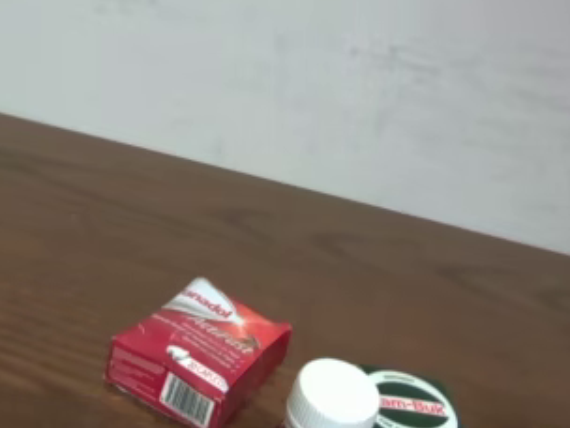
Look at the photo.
The distance between the camera and point (340, 57) comes out to 56.9 centimeters.
The picture puts point (120, 4) at a depth of 55.9 centimeters.
The range from the camera to point (486, 83) is 57.4 centimeters.
